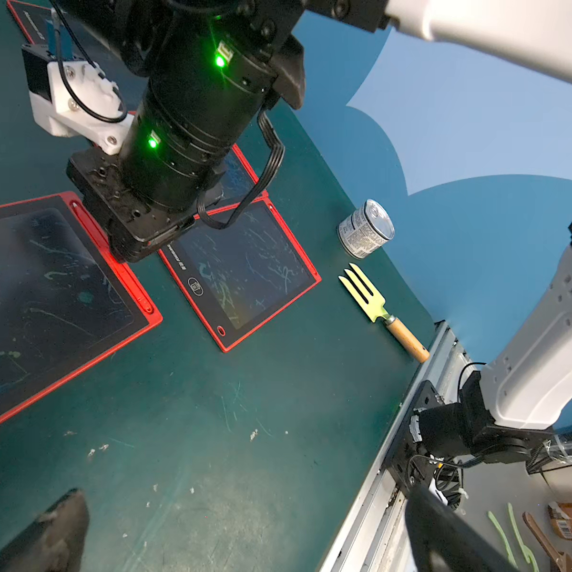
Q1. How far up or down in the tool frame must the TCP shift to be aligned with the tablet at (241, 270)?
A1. Down 2.0 in

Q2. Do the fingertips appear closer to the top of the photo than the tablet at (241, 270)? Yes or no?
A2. No

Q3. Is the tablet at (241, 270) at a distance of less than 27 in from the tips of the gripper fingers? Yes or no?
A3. Yes

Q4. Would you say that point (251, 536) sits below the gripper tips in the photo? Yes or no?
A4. Yes

